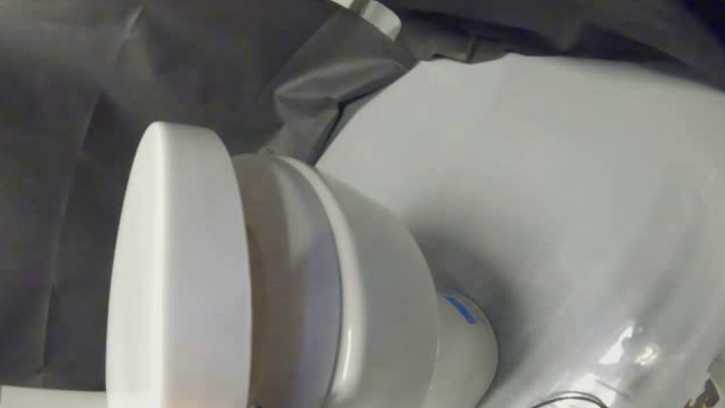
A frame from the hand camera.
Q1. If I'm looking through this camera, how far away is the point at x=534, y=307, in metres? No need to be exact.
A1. Estimated at 0.39 metres.

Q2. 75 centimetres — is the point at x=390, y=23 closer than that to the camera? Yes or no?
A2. no

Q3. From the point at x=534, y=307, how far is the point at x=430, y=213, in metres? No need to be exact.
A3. Best guess: 0.25 metres.

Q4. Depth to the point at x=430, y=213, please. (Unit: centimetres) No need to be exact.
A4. It's roughly 60 centimetres from the lens.

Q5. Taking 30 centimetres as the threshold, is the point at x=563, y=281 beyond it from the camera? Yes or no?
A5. yes

